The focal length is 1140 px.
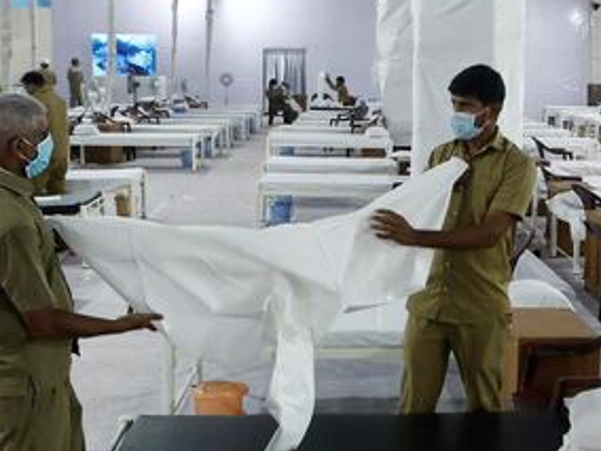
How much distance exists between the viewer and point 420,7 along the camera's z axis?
20.9 feet

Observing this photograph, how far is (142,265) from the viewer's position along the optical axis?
3.70 metres

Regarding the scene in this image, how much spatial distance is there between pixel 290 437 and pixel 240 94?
1013 inches

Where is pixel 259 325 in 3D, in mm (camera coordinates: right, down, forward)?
(-130, 326, 3767)

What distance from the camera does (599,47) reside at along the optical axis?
93.6 ft

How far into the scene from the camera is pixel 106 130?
1750 centimetres

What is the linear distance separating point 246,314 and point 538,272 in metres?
5.89

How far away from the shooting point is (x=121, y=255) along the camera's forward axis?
3.68 meters

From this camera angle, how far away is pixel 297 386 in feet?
11.9

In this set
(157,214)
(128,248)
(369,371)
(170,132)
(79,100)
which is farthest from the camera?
(79,100)

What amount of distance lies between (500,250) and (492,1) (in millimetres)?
2622

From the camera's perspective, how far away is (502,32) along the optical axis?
6323mm

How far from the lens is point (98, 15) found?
2903 centimetres

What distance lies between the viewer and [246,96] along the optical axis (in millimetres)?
29012

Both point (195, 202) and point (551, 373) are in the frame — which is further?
point (195, 202)

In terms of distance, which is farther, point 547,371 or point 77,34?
point 77,34

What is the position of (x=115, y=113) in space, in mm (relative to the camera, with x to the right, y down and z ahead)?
(-3109, -1900, 20280)

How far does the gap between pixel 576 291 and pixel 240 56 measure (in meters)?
20.6

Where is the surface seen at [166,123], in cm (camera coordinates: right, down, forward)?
(-214, -164, 1922)

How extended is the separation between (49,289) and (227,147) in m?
18.2

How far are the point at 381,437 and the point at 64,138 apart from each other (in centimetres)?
672

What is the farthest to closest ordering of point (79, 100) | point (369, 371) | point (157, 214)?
point (79, 100) → point (157, 214) → point (369, 371)

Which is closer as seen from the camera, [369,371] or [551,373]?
[551,373]
